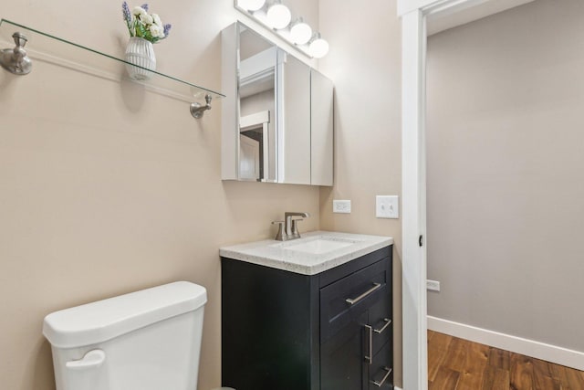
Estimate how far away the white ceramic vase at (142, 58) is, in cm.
93.0
